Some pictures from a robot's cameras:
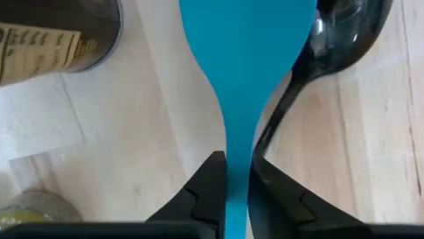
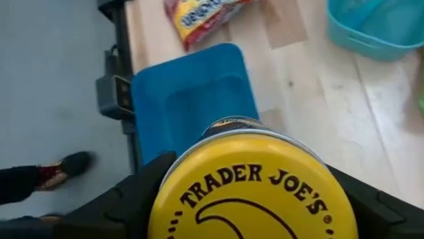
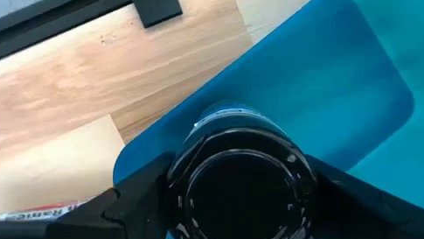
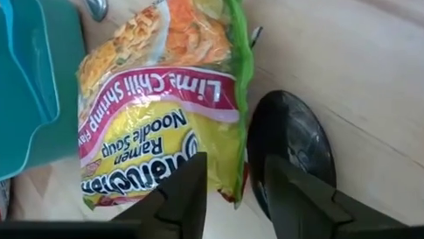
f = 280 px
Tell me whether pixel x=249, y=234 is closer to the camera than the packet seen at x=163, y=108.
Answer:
No.
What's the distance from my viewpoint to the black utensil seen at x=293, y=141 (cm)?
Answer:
Approximately 13.9 centimetres.
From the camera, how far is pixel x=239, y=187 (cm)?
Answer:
Approximately 11.8 centimetres.
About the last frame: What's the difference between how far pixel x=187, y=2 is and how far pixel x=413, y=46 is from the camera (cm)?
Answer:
Approximately 2.0 centimetres.
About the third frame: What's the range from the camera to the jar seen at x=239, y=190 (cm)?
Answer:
Approximately 7.9 centimetres.
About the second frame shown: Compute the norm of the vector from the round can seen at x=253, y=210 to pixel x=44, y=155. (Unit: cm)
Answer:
Approximately 156.3 centimetres.
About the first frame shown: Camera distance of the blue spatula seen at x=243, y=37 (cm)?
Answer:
Approximately 8.0 centimetres.
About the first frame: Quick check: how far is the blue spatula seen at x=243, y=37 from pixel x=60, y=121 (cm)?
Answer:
Approximately 10.3 centimetres.
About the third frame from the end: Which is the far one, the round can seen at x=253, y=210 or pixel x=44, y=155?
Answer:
Pixel x=44, y=155.
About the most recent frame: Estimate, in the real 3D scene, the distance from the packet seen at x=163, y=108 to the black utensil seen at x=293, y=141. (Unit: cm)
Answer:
Approximately 6.5 centimetres.
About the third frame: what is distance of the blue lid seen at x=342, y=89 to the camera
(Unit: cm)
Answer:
Approximately 19.3 centimetres.
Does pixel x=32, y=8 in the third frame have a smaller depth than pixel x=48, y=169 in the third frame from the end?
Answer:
Yes.
